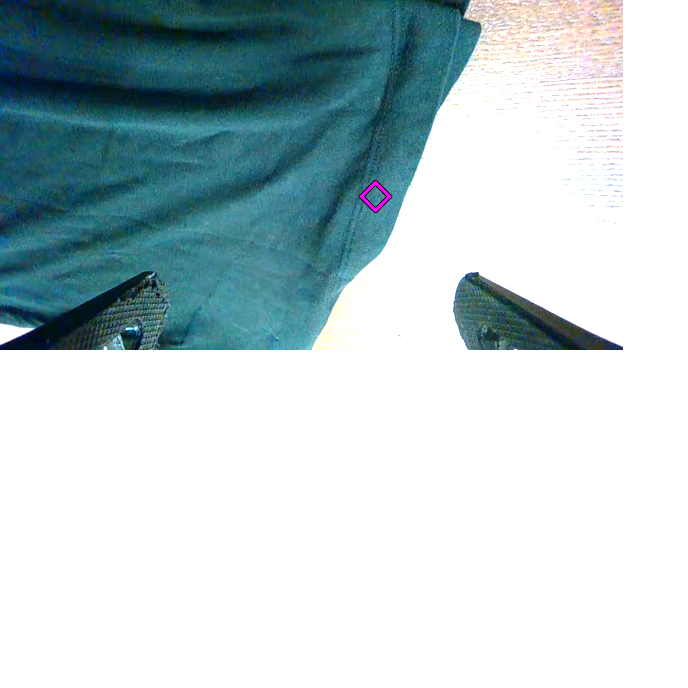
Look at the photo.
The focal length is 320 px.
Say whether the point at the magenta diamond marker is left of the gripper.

No.

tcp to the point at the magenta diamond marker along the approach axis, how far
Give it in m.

0.075 metres.

